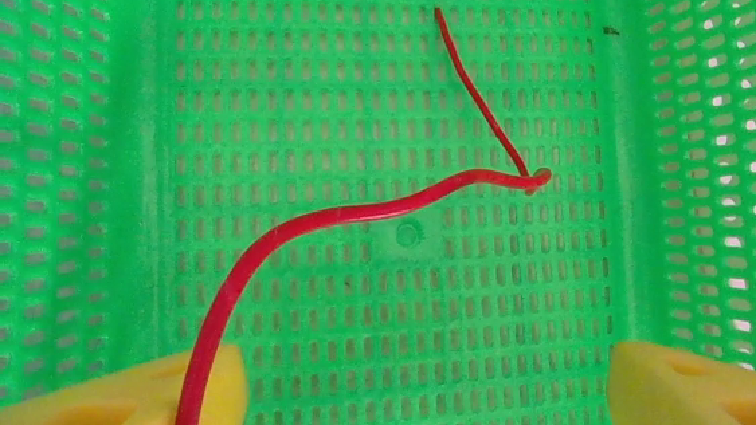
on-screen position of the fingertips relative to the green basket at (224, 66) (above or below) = below
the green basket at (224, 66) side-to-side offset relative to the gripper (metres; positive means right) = -0.07
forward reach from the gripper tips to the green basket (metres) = 0.13
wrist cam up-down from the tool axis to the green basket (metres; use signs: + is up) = +0.02
